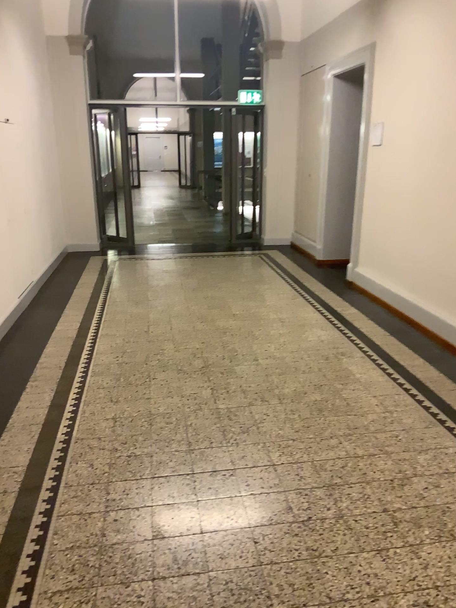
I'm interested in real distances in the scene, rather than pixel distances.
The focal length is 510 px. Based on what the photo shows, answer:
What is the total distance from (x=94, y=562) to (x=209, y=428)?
1041 mm

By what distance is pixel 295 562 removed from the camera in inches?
75.6

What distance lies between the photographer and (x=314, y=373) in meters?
3.54

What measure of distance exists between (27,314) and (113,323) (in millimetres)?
862

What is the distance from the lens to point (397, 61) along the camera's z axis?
14.4 feet

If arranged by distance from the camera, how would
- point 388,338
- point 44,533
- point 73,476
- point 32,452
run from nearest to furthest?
point 44,533
point 73,476
point 32,452
point 388,338

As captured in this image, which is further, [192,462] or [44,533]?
[192,462]

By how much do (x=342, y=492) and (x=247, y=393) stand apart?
3.52ft

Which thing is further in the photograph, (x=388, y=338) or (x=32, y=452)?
(x=388, y=338)

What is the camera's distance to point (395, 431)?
111 inches

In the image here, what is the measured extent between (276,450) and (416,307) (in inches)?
91.8

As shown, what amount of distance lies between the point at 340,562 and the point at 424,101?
363 centimetres

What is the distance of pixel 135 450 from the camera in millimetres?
2628

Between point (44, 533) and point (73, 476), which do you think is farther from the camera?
point (73, 476)

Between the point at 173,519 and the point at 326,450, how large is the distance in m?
0.91

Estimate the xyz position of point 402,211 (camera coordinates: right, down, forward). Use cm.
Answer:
(154, -82, 447)

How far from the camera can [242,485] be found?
236 cm

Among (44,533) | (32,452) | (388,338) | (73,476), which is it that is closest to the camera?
(44,533)

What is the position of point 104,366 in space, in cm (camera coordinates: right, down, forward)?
(-89, 45, 363)

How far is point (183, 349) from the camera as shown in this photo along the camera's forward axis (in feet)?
12.9

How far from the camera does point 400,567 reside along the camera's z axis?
191 cm

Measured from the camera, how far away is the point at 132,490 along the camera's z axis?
232 centimetres

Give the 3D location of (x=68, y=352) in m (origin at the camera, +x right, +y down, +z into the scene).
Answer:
(-1.22, 0.37, 3.88)
